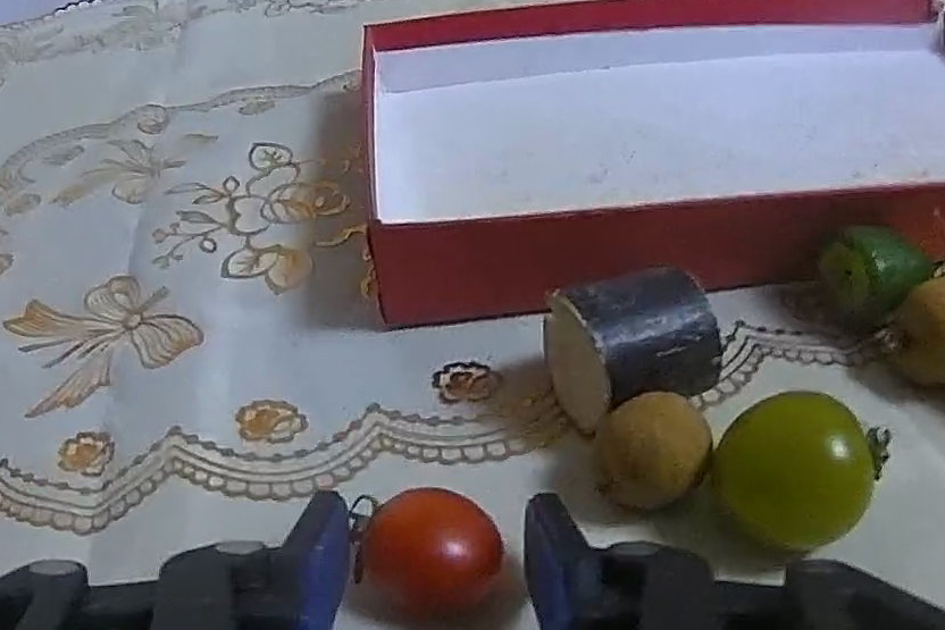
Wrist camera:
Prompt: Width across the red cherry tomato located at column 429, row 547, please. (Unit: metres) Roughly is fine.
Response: About 0.03 metres.

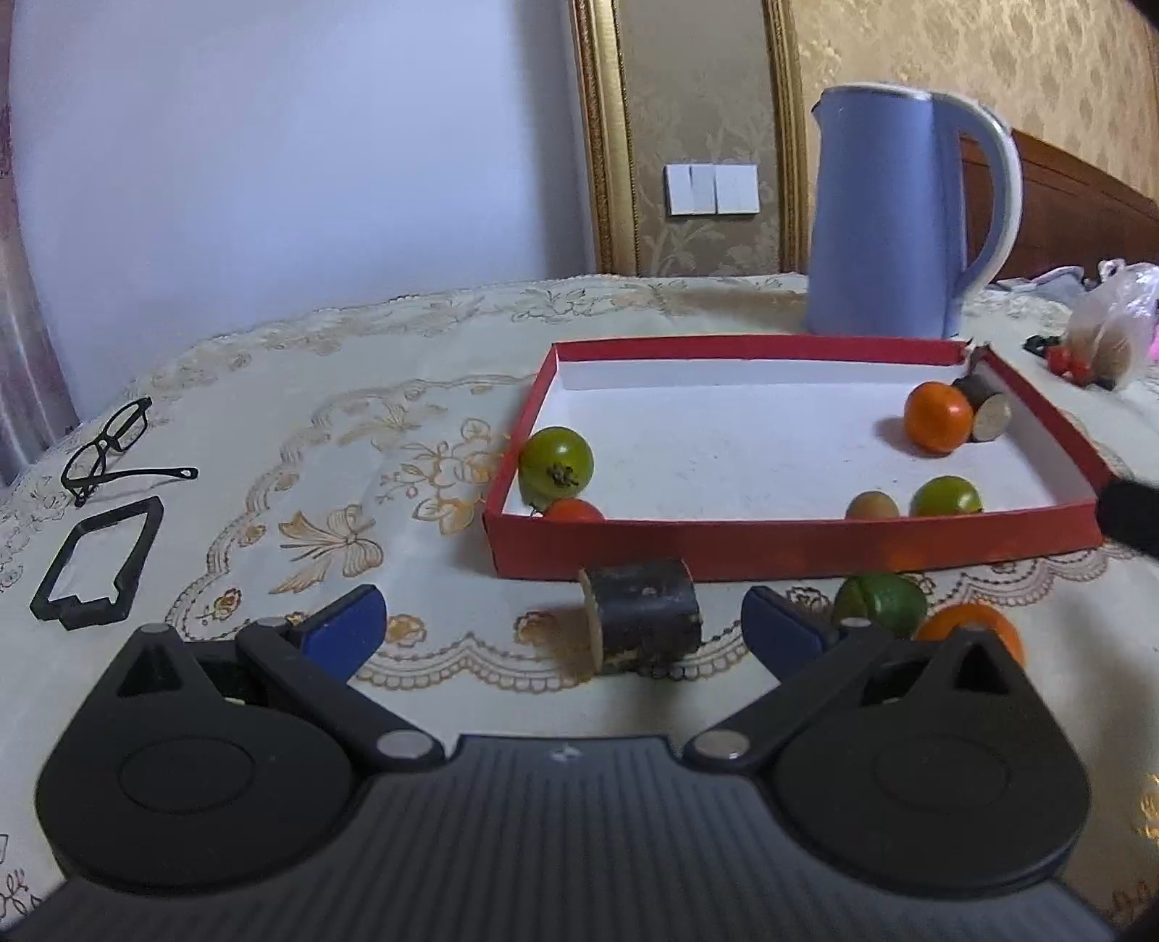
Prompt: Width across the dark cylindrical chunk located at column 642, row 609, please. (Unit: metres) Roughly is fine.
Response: About 0.03 metres.

